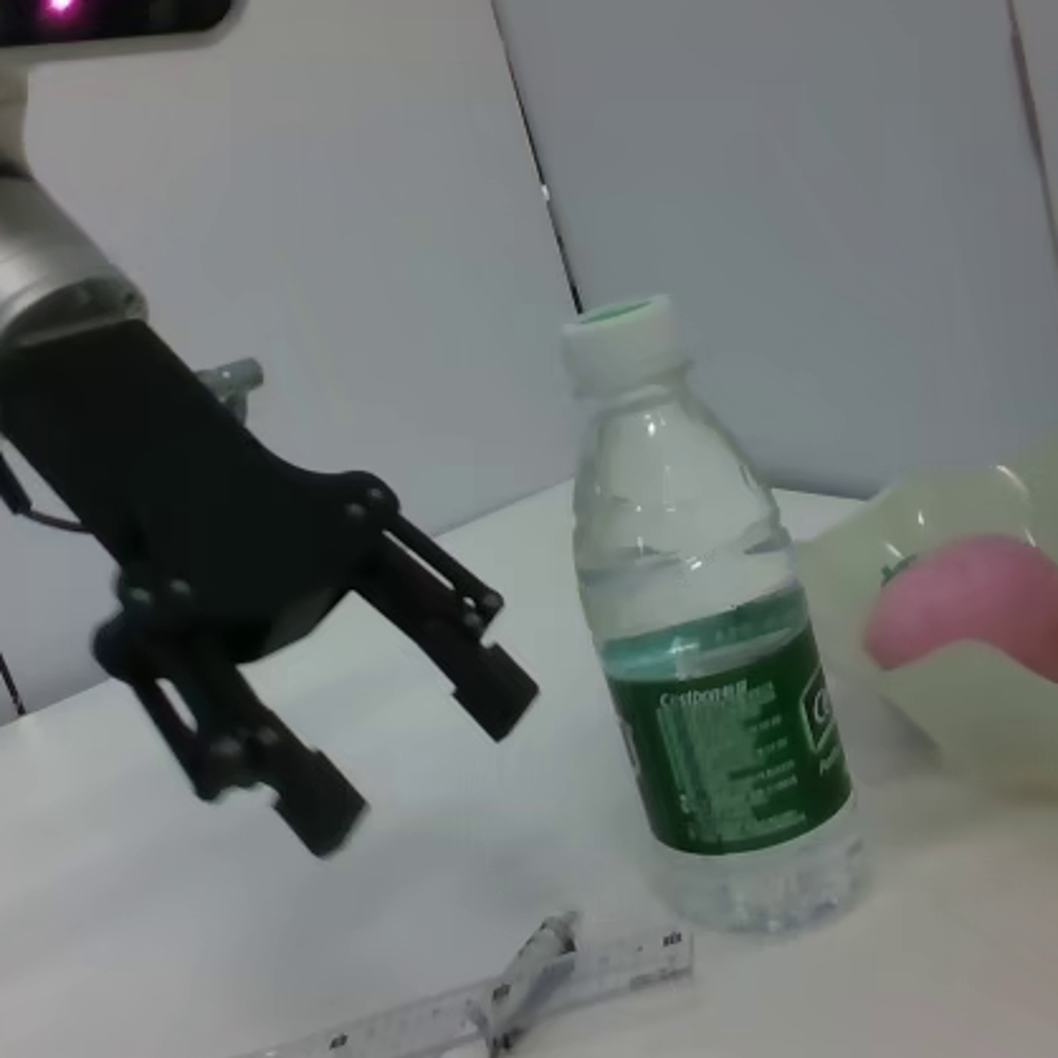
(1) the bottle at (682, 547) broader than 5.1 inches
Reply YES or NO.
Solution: NO
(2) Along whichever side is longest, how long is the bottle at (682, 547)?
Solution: About 7.0 inches
